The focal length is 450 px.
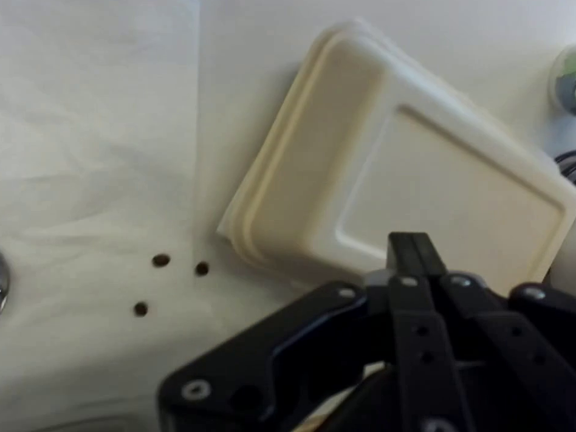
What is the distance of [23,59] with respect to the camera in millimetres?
235

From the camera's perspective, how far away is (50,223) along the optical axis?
0.264 metres

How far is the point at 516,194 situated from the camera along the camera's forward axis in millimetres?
279

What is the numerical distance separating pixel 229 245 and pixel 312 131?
109 mm

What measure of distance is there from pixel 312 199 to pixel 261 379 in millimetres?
154

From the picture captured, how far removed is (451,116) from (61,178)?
21.8cm

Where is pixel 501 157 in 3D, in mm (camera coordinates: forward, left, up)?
(261, -130, 35)

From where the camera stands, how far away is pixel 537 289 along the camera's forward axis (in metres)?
0.114

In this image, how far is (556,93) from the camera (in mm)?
347

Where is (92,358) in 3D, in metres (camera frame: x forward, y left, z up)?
(0.300, 0.126, -0.093)

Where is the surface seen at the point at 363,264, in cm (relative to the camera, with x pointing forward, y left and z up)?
(25.4, -4.3, -2.8)

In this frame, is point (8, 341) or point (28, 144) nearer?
point (28, 144)

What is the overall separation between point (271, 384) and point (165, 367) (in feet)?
0.830

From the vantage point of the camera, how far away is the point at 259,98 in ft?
0.914

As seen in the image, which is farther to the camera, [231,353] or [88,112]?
[88,112]

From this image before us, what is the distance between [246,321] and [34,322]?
13.2 centimetres

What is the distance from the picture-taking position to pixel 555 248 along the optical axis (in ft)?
1.012

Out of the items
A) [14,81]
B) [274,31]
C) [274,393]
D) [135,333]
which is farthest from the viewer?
[135,333]

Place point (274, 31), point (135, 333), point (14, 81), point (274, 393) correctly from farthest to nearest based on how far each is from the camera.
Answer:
point (135, 333), point (274, 31), point (14, 81), point (274, 393)

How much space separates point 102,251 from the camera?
27.9 cm

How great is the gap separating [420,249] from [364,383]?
0.226 feet

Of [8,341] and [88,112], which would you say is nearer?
[88,112]

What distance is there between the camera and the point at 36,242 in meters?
0.265
